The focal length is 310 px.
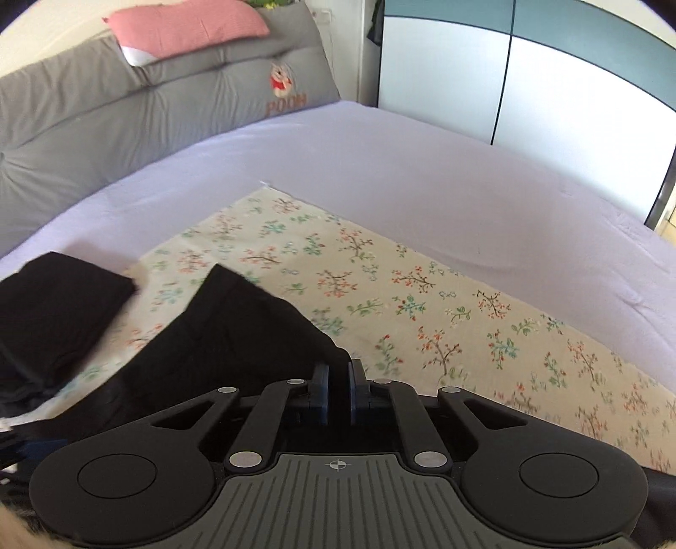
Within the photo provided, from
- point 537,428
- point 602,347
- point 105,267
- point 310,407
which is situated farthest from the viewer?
point 105,267

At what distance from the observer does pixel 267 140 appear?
758 mm

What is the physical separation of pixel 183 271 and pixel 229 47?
75.7 centimetres

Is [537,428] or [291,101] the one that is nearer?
[537,428]

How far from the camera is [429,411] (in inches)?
3.29

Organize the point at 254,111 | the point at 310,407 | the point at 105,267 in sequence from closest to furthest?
the point at 310,407
the point at 105,267
the point at 254,111

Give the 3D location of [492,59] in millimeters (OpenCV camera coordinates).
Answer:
(668, -1036, 987)

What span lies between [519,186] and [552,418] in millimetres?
597

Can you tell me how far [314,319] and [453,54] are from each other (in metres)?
1.477

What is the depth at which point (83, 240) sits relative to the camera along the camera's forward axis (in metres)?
0.443

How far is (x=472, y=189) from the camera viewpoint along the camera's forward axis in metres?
0.613

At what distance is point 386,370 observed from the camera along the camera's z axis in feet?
0.999

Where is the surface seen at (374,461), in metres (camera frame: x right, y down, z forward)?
(0.007, 0.033, 0.057)

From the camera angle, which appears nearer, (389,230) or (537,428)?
(537,428)

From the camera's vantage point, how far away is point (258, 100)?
2.736ft

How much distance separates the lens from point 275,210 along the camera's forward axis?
1.659ft

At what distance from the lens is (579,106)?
840mm

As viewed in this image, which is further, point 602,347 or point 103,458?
point 602,347

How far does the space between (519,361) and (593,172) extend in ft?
3.994

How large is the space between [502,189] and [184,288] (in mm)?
666

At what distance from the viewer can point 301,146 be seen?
2.396ft

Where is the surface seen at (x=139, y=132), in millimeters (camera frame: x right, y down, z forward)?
(-511, -409, 605)

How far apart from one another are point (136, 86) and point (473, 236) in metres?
0.848
